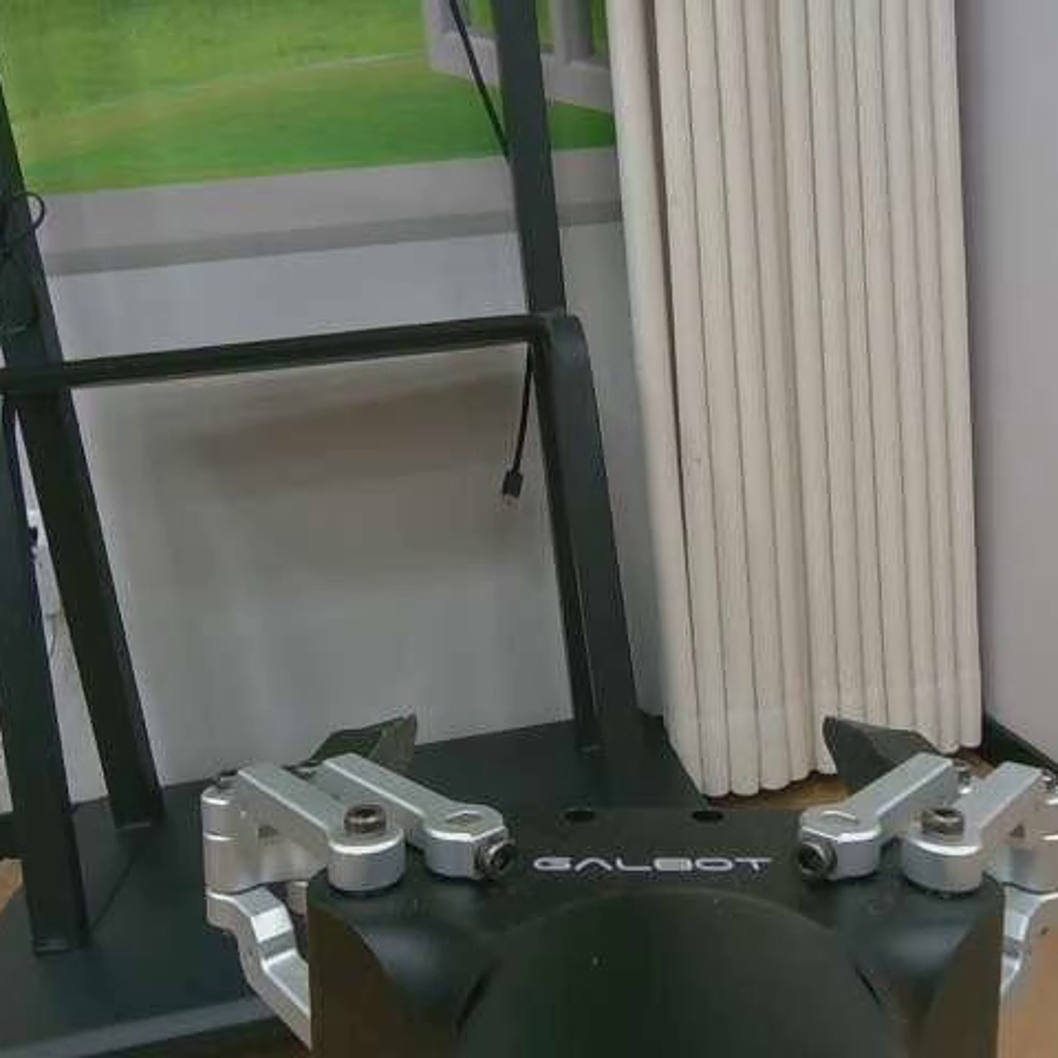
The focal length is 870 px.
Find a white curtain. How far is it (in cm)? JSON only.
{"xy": [812, 375], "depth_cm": 94.0}
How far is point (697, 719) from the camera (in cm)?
99.7
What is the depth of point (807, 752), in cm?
102.2
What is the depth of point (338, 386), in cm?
102.2
